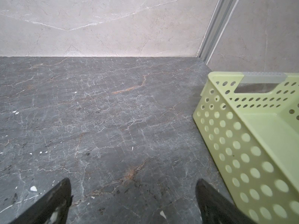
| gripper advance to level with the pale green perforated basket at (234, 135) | 5.8 centimeters |
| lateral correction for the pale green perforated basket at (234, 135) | right |
